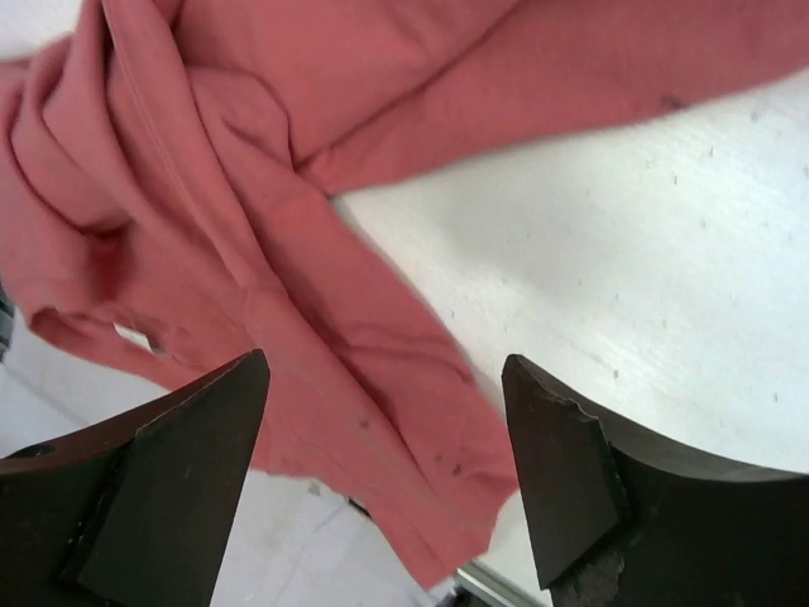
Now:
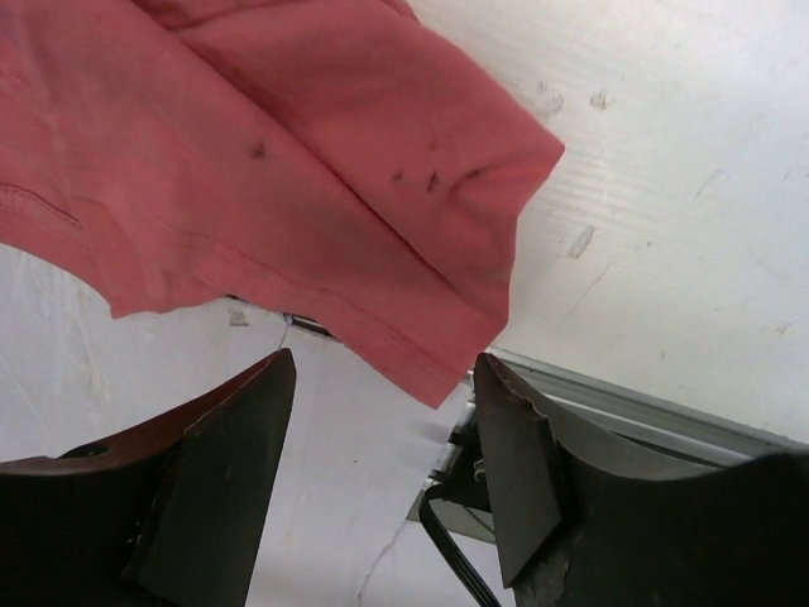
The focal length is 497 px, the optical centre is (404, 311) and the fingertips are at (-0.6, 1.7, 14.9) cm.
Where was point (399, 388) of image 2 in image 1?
[406, 569]
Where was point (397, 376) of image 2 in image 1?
[407, 560]
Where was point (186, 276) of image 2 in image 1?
[295, 461]
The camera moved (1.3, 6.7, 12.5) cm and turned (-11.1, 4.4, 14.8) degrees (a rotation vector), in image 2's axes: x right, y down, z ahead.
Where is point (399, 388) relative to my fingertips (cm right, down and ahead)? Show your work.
In image 1: (406, 569)
Lens distortion: too large to triangulate
Depth ≈ 23.7 cm
Right of the camera = (x − centre x) × depth / focal length = (399 − 404) × 23.7 / 497 = -0.2 cm
Down from the camera = (y − centre y) × depth / focal length = (388 − 311) × 23.7 / 497 = 3.7 cm
From the fingertips = (right, down, depth) − fingertips = (-0.2, 3.7, 23.7) − (-0.6, 1.7, 14.9) = (0.4, 2.0, 8.8) cm
If I closed now, would that point be between the fingertips? no
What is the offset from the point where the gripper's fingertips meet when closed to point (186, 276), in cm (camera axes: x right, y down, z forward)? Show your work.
In image 1: (295, 461)
Lens distortion: small
With the camera's turn undone = (295, 461) rotated by (11.1, -4.4, -14.8) degrees = (289, 390)
Shift in y = 390 − 276 = 114 px
Pixels from centre = 390 − 311 = 79 px
Depth = (focal length × move down − pixels from centre × move ahead) / shift = (497 × 6.7 − 79 × 12.5) / 114 = (3329.9 − 987.5) / 114 = 2342.4 / 114 = 20.5 cm
Right of the camera = (x − centre x) × depth / focal length = (186 − 404) × 20.5 / 497 = -9.0 cm
Down from the camera = (y − centre y) × depth / focal length = (276 − 311) × 20.5 / 497 = -1.4 cm
From the fingertips = (right, down, depth) − fingertips = (-9.0, -1.4, 20.5) − (-0.6, 1.7, 14.9) = (-8.4, -3.1, 5.6) cm
If I closed now, would that point be between the fingertips? no
